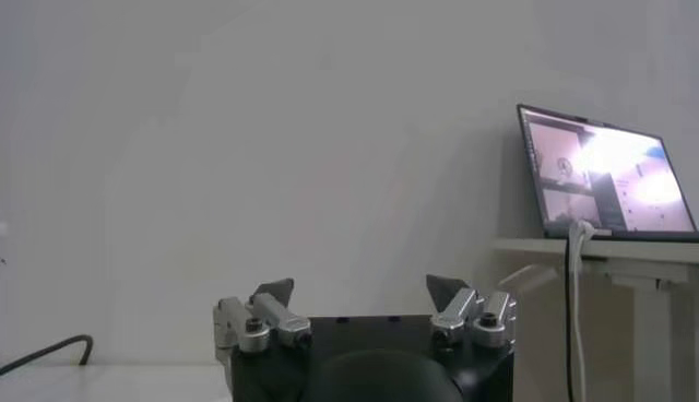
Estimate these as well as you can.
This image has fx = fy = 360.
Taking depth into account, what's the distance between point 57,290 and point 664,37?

about 1.325 m

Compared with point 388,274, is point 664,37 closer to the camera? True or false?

false

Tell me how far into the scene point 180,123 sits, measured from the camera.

about 0.527 m

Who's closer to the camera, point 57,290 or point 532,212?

point 57,290

